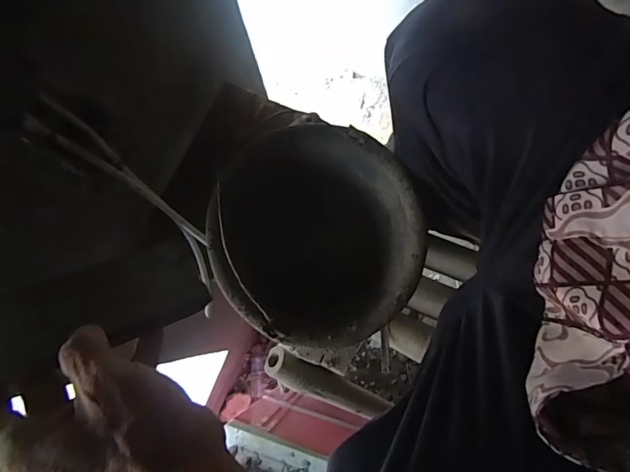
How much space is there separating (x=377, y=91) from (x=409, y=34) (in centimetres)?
195.3

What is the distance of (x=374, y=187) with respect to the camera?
52.3 centimetres

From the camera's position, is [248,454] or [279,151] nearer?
[279,151]

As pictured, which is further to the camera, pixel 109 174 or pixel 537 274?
pixel 109 174

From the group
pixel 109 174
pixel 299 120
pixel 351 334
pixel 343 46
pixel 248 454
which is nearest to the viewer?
pixel 351 334

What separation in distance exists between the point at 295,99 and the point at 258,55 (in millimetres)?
291

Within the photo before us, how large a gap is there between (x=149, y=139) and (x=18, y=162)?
0.635ft

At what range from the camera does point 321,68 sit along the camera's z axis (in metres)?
2.125

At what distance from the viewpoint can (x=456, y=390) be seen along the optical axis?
32.4 centimetres

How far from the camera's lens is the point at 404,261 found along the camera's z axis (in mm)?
476

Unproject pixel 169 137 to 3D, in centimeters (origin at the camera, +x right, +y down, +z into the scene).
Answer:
(-21.3, -14.4, 60.1)

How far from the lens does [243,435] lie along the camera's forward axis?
3.248ft

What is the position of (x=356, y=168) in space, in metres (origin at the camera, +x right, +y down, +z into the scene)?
(0.053, -0.086, 0.521)

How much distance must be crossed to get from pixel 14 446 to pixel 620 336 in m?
0.293

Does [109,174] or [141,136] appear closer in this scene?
[109,174]

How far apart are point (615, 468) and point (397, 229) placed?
349mm

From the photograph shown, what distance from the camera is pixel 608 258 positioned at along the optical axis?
22.6 centimetres

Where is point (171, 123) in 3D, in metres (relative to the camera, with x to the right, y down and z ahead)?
(-0.207, -0.163, 0.596)

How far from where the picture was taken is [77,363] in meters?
0.205

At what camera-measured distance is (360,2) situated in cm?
174.2

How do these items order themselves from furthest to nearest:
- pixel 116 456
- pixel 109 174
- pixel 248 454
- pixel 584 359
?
pixel 248 454 → pixel 109 174 → pixel 584 359 → pixel 116 456

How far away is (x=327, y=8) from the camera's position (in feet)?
6.025
